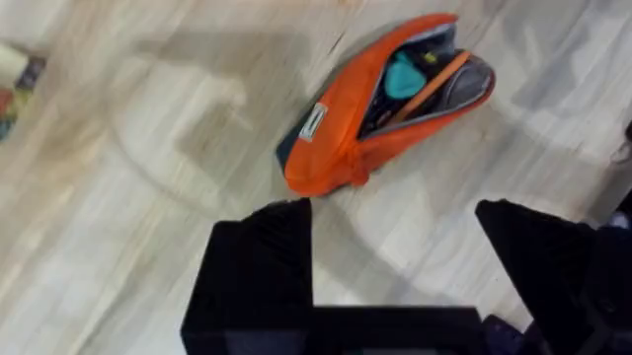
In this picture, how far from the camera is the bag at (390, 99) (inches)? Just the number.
14.5
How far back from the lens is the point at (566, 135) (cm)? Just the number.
46.0
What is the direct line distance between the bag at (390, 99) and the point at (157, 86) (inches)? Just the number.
9.3
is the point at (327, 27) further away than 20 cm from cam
Yes.
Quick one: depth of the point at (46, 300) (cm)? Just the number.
37.8
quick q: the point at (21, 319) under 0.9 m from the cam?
Yes.
